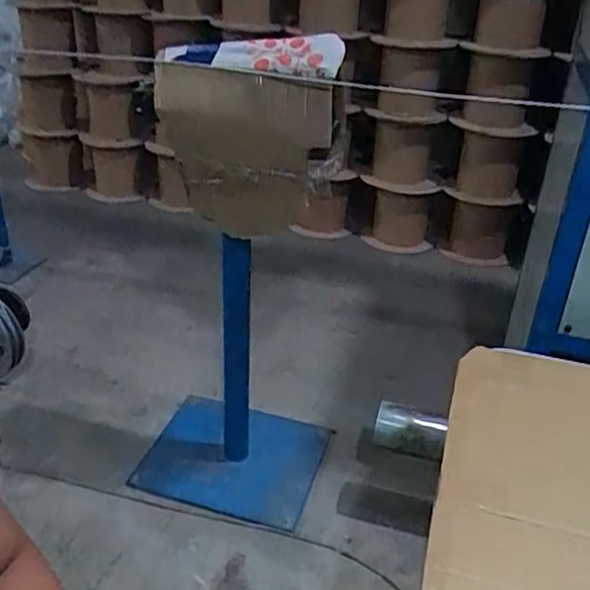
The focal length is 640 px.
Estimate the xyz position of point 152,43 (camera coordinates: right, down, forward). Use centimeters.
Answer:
(-54.8, -96.9, 245.2)

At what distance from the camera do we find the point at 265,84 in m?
1.144

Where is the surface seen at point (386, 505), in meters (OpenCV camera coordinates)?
(0.228, 0.527, 1.604)

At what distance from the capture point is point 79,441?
1.840 metres

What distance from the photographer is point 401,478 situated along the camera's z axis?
64.72 inches

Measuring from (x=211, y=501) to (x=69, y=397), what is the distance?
590 mm

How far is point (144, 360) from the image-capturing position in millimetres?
2212

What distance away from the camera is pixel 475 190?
2738mm

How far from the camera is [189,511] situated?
1587mm

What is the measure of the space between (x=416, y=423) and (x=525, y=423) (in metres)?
0.681

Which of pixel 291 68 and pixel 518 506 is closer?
pixel 518 506

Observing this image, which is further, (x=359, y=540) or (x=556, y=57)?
(x=556, y=57)

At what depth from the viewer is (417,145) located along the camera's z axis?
2.626 meters

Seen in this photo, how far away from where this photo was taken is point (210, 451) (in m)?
1.740

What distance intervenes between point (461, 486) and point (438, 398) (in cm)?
113.5

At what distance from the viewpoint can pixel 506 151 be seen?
2403mm

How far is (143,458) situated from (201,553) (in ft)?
1.169

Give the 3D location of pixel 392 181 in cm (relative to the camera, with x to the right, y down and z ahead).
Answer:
(42.5, -49.6, 278.9)

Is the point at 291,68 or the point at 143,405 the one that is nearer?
the point at 291,68

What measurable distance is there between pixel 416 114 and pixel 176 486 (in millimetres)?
1605

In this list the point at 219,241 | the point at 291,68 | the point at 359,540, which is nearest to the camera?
the point at 291,68

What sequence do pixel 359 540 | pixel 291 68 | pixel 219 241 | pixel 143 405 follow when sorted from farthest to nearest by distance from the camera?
pixel 219 241 → pixel 143 405 → pixel 359 540 → pixel 291 68

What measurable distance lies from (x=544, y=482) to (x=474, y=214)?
221.3 cm
